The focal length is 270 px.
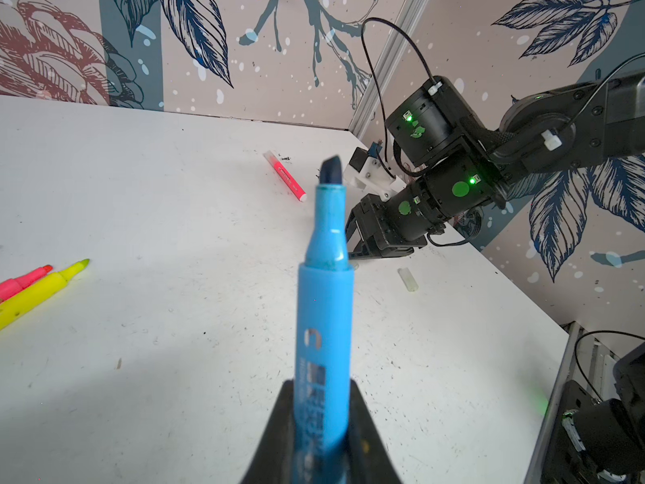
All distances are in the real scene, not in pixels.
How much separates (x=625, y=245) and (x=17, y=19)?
1028mm

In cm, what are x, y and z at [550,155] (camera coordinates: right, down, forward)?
(18.5, -6.6, 22.4)

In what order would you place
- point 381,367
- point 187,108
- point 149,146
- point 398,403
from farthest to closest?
point 187,108, point 149,146, point 381,367, point 398,403

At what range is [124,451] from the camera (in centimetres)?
19.0

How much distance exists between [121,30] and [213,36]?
15.0cm

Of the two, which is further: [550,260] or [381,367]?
[550,260]

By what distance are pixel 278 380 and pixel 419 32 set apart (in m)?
0.82

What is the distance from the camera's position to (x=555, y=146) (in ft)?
0.71

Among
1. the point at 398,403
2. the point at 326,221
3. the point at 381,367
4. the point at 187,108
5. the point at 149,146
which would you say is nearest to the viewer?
the point at 326,221

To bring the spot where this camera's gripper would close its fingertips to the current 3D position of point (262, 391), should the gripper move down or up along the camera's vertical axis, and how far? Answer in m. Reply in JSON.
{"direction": "down", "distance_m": 0.079}

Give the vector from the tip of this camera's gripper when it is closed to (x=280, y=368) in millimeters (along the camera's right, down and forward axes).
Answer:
(-39, 68, 176)

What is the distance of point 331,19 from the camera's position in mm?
622

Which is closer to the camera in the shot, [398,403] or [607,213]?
[398,403]

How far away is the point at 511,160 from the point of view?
0.24 m

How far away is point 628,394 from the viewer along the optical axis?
0.31 m

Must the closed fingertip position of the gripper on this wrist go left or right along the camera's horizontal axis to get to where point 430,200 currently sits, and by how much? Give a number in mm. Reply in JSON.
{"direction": "right", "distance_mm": 120}

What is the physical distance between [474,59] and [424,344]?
24.20 inches

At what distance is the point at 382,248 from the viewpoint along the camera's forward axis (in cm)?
32.1

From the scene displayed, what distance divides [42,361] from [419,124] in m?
0.37

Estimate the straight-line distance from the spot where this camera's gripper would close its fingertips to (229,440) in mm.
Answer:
172

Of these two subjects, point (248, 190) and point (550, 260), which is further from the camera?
point (550, 260)

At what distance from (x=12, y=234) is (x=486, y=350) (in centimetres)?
58.3

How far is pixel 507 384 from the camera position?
38.6 centimetres

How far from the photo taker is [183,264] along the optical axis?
0.999ft

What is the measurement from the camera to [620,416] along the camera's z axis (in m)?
0.32

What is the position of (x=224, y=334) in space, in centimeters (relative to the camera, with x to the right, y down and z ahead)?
(-9.8, 8.6, 27.1)

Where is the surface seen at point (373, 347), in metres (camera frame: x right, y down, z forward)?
(0.061, 0.119, 0.334)
